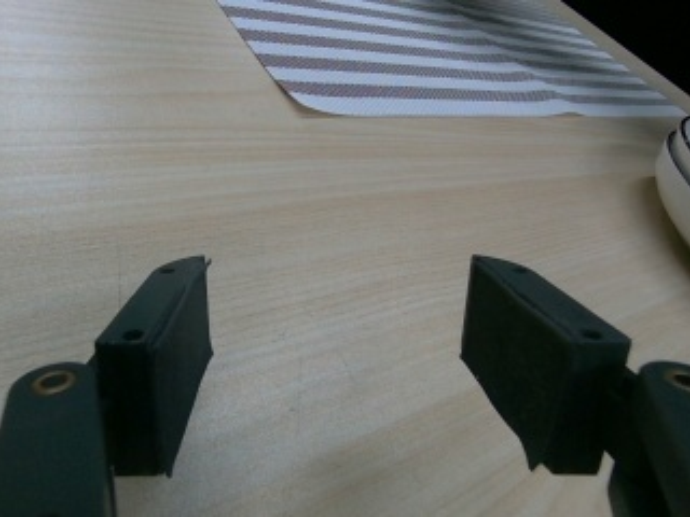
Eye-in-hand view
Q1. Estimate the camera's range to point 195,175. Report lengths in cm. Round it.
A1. 16 centimeters.

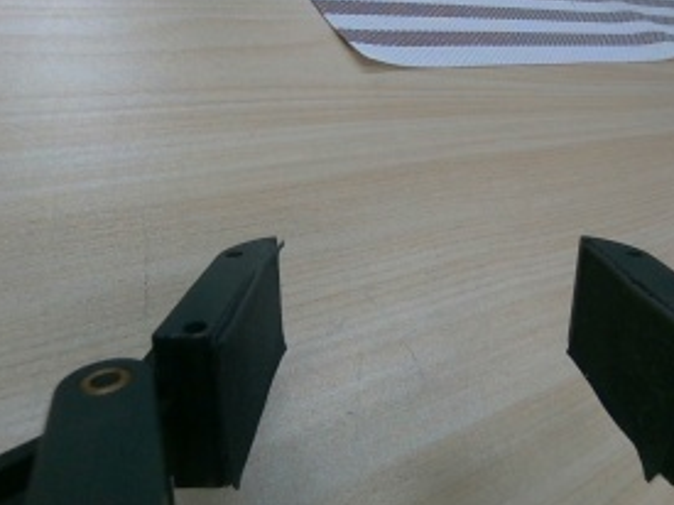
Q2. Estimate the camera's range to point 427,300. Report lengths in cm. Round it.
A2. 14 centimeters.

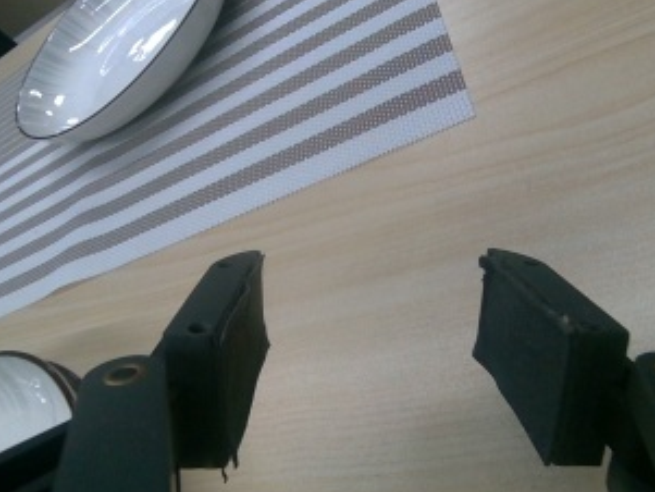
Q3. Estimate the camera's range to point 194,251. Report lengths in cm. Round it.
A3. 22 centimeters.

